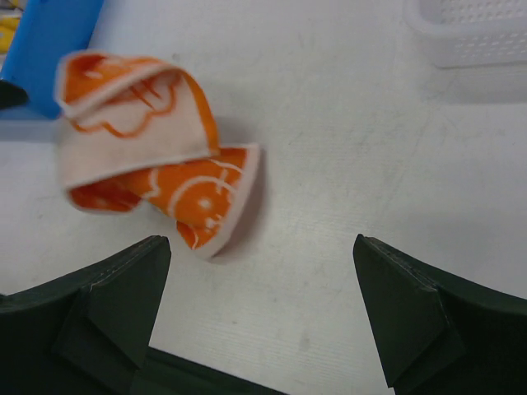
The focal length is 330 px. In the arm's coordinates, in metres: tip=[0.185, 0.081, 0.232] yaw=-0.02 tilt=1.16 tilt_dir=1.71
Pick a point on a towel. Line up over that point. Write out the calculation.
Towel: at (140, 139)
Where the gripper would land: (329, 265)
Error right in the picture ≈ -0.177 m
Error up in the picture ≈ 0.127 m
Picture right, in the arm's axes = (cos(yaw), sin(yaw)) = (cos(-0.02), sin(-0.02)) = (1.000, -0.020)
Picture up, in the arm's axes = (-sin(yaw), cos(yaw)) = (0.020, 1.000)
Move = error right * picture right + error up * picture up = -0.177 * (1.000, -0.020) + 0.127 * (0.020, 1.000) = (-0.174, 0.131) m
Target = tip + move = (0.185, 0.081) + (-0.174, 0.131) = (0.011, 0.212) m
Distance to move = sqrt((-0.174)^2 + 0.131^2) = 0.218 m
Lined up to begin with (within 0.02 m)? 0.218 >= 0.02, so no
